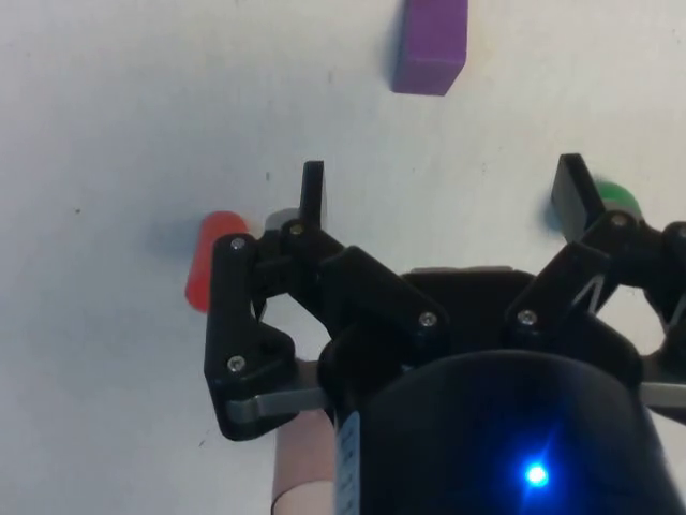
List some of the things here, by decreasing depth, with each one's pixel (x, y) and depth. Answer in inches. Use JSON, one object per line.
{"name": "pink cylinder", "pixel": [304, 451], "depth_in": 16.4}
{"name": "red cylinder", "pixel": [217, 224], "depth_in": 15.0}
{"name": "green cylinder", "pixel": [614, 195], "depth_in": 14.8}
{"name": "purple block", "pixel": [434, 32], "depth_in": 12.1}

